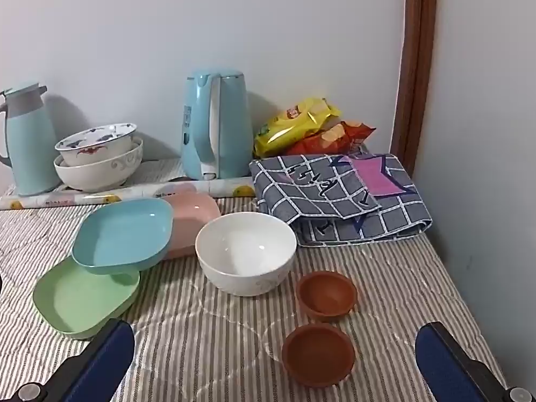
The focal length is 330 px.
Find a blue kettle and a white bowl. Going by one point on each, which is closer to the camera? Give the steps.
Blue kettle: at (216, 119), depth: about 54.1 cm
White bowl: at (246, 252), depth: about 43.7 cm
Depths: 43.7 < 54.1
Closer to the camera: white bowl
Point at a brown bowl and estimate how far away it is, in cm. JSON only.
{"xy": [317, 354], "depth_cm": 31.6}
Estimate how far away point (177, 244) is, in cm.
47.5
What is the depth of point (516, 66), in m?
0.355
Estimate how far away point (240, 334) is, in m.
0.354
